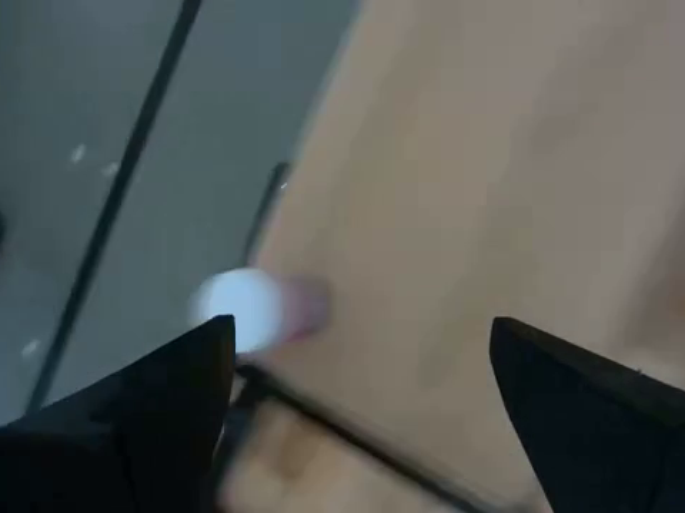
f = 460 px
Q: I'd like the distance from the camera to the spot at pixel (227, 426).
A: 413 mm
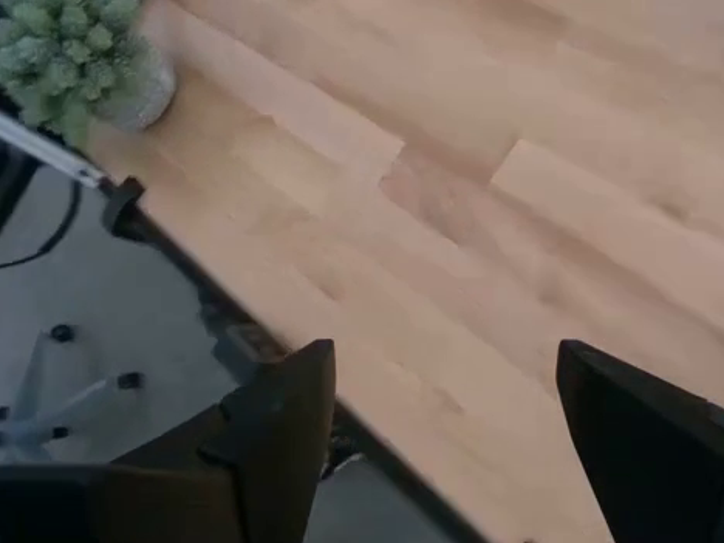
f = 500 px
Q: I'd like the distance from the camera to the spot at pixel (2, 132).
A: 555 mm
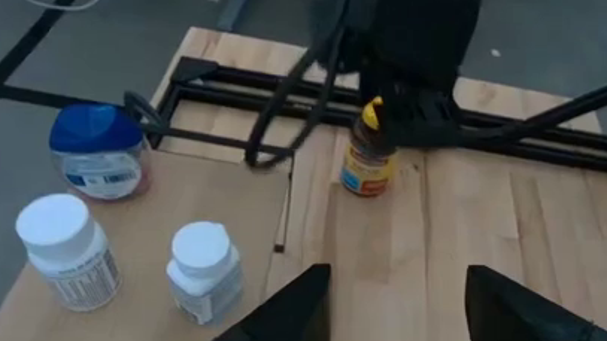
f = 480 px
Q: I'd like the distance from the camera to the spot at pixel (78, 0).
A: 2410 mm
